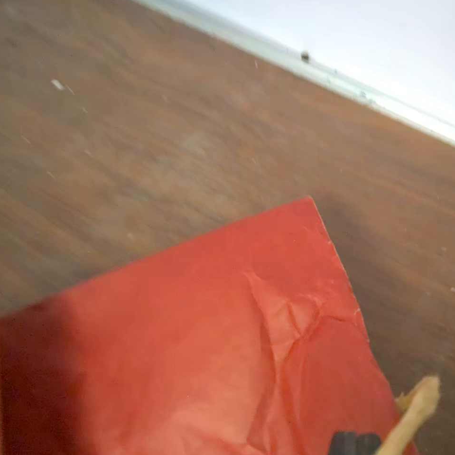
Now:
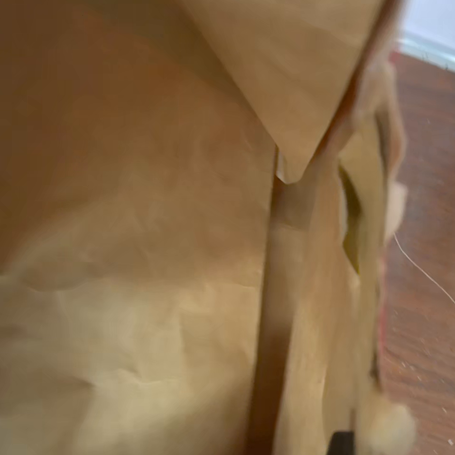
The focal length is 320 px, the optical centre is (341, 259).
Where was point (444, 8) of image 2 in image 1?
out of view
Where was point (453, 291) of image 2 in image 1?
out of view
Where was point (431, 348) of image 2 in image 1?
out of view
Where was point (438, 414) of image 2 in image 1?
out of view
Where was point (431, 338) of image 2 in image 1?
out of view
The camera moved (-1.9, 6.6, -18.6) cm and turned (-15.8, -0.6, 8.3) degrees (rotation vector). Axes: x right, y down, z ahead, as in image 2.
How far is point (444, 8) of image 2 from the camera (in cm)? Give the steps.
Match in image 1: out of view, so can't triangulate
Estimated depth ~ 37.8 cm
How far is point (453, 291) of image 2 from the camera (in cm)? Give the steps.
Match in image 1: out of view, so can't triangulate
Estimated depth ~ 39.1 cm
